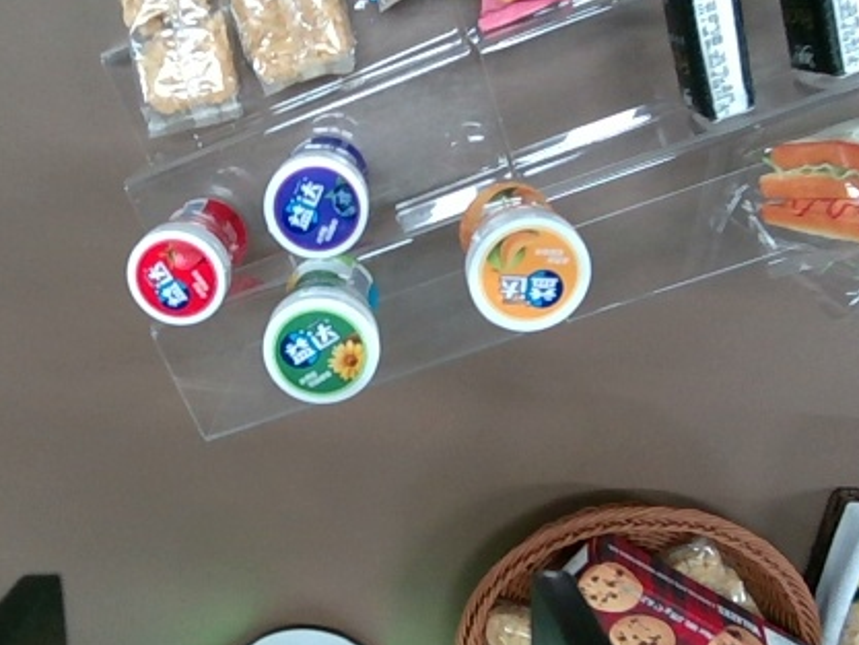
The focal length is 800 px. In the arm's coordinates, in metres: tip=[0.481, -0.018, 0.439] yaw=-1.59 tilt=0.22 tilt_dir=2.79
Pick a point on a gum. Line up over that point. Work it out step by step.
Gum: at (320, 338)
Going straight down, the gripper lands at: (386, 179)
Error right in the picture ≈ -0.023 m
Error up in the picture ≈ -0.034 m
Picture right, in the arm's axes = (cos(yaw), sin(yaw)) = (cos(-1.59), sin(-1.59)) = (-0.019, -1.000)
Picture up, in the arm's axes = (-sin(yaw), cos(yaw)) = (1.000, -0.019)
Move = error right × picture right + error up × picture up = -0.023 × (-0.019, -1.000) + (-0.034) × (1.000, -0.019) = (-0.034, 0.024) m
New position = tip + move = (0.481, -0.018) + (-0.034, 0.024) = (0.447, 0.006) m
Distance to move = √((-0.034)² + 0.024²) = 0.042 m
Lined up to begin with (within 0.02 m)? 0.042 ≥ 0.02, so no
